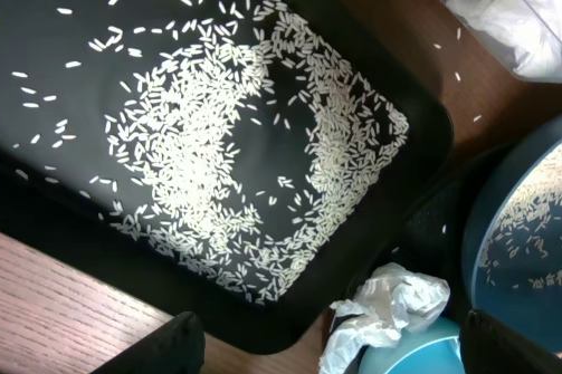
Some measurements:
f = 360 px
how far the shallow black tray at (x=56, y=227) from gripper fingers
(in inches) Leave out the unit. 7.2
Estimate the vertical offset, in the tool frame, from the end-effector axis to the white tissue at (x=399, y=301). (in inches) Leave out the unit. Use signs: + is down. 3.6
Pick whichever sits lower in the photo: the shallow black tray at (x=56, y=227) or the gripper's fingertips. the gripper's fingertips
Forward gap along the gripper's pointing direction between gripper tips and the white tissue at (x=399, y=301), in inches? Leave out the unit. 4.6
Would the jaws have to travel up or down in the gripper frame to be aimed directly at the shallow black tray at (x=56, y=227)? down
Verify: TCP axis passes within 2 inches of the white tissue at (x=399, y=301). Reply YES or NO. NO
